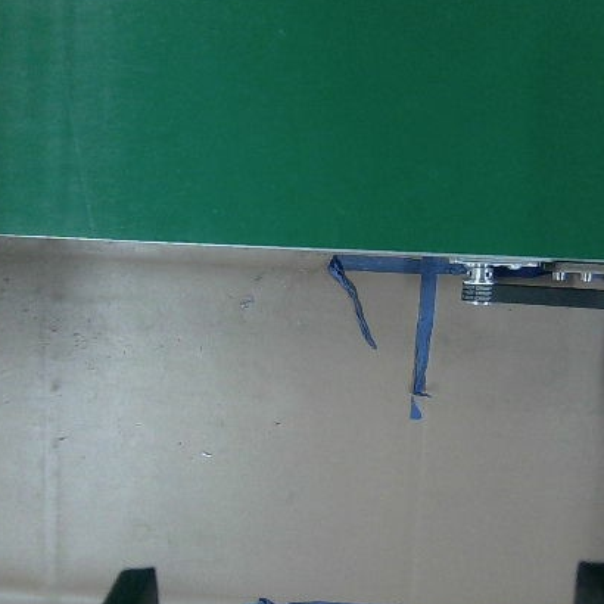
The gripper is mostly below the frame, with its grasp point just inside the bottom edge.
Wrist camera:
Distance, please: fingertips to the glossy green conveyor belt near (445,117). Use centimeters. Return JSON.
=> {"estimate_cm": 27.5}
